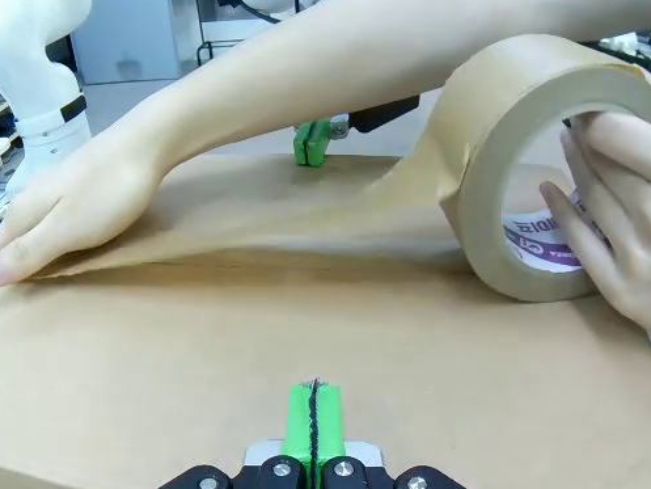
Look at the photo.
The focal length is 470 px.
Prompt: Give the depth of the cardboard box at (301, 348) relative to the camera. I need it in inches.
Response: Looks like 7.1 inches.

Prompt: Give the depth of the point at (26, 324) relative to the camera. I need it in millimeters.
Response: Roughly 189 millimeters.

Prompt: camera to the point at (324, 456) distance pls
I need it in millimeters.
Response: About 106 millimeters.

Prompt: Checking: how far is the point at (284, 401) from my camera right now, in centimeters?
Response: 16.0 centimeters.

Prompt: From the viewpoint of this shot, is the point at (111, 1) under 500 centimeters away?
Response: yes

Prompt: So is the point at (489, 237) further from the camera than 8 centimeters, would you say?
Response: yes

